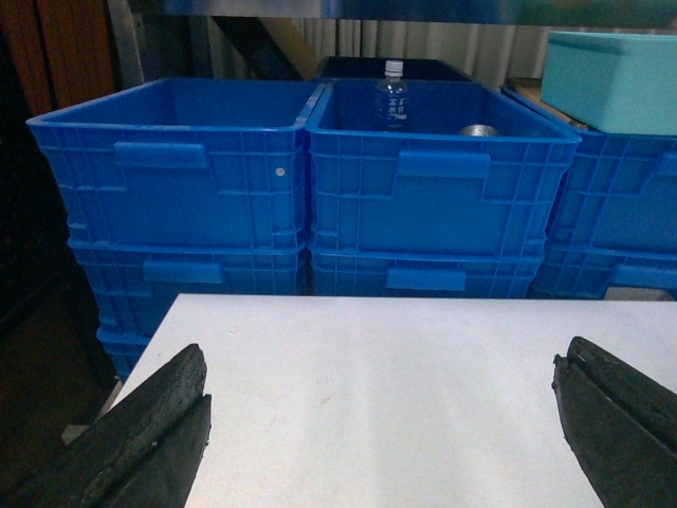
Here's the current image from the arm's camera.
The separation between the fingertips and the dark-blue crate at (426, 189) measures 44 cm.
